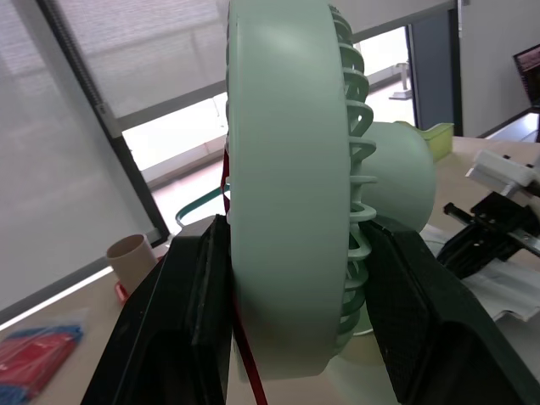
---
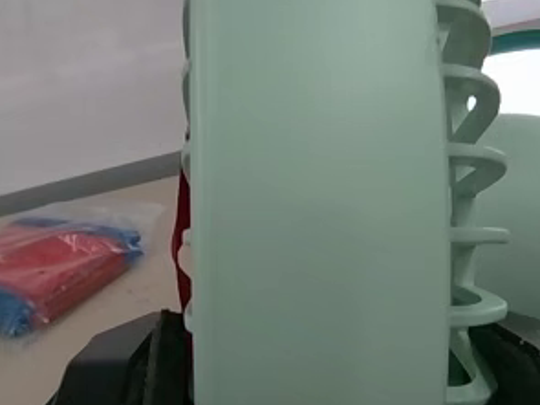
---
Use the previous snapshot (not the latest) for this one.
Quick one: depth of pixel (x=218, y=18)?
about 831 mm
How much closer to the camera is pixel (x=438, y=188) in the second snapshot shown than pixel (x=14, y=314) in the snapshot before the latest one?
632 mm
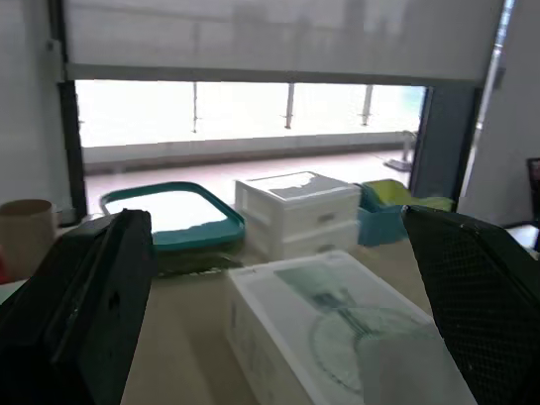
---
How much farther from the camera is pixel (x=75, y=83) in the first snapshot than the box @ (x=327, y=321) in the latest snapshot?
335 mm
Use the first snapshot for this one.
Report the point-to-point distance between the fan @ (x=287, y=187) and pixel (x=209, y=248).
about 22 mm
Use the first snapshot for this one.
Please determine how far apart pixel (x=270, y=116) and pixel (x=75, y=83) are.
about 791 mm
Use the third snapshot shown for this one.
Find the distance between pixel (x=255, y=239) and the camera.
about 657 mm
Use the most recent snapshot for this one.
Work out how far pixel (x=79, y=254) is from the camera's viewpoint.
about 68 mm
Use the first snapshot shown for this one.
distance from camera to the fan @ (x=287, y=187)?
about 66 mm
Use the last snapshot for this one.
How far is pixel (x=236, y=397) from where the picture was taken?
about 369 mm
